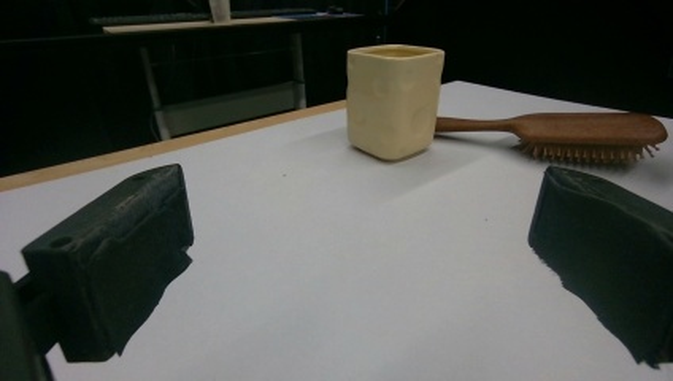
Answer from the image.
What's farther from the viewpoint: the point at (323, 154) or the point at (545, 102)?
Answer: The point at (545, 102).
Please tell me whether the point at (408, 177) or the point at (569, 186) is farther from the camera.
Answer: The point at (408, 177).
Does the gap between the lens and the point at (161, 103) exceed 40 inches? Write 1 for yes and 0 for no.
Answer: 1
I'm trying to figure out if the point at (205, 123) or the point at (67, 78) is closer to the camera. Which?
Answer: The point at (67, 78).
